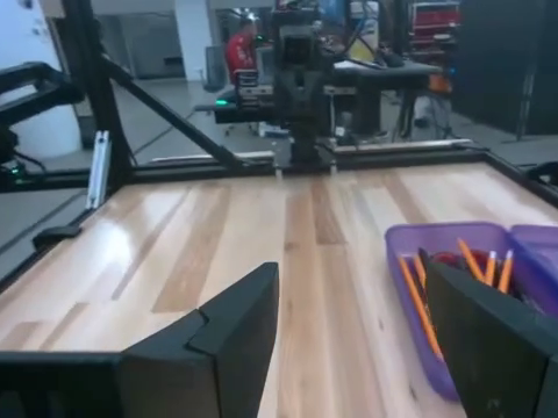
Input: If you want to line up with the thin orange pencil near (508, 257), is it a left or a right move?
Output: right
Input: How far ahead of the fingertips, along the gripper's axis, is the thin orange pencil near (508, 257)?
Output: 25 cm
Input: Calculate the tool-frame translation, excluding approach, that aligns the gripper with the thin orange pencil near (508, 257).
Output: 18 cm right, 12 cm down
